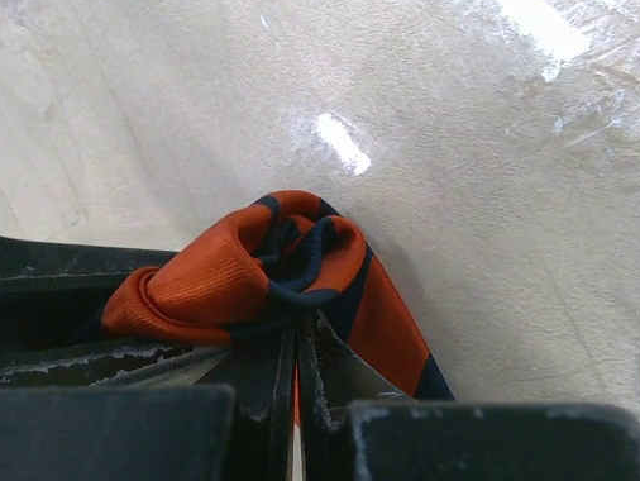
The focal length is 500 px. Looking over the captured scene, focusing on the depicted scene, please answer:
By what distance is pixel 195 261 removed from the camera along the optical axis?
8.4 cm

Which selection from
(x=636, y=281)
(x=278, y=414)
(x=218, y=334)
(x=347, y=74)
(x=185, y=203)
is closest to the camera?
(x=278, y=414)

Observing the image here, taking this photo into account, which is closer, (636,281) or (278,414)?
(278,414)

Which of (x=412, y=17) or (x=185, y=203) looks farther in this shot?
(x=185, y=203)

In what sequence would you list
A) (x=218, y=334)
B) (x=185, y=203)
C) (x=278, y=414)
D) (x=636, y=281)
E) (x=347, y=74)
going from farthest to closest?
(x=185, y=203) > (x=347, y=74) > (x=636, y=281) > (x=218, y=334) > (x=278, y=414)

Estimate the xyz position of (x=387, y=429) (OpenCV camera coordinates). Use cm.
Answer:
(0.4, 1.2, 3.2)

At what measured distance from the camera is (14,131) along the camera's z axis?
222mm

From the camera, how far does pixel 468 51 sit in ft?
0.408

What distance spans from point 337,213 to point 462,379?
0.056 metres

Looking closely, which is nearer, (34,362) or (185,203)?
(34,362)

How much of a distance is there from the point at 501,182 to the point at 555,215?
0.015 m

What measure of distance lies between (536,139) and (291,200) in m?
0.060

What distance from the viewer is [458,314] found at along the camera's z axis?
0.133 metres

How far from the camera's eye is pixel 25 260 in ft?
0.259

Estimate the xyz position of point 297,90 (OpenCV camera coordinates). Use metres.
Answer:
(-0.007, -0.045, 0.149)

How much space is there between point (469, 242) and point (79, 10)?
173 millimetres

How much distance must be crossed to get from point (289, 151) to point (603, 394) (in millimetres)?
105

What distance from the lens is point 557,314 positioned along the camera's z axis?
12.1cm

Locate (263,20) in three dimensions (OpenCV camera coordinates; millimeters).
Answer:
(-17, -67, 151)

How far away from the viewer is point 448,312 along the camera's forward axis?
134 millimetres

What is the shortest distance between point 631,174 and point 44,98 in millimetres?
216

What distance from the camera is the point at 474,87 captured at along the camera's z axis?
0.409ft

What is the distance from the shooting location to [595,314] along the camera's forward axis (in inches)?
4.63
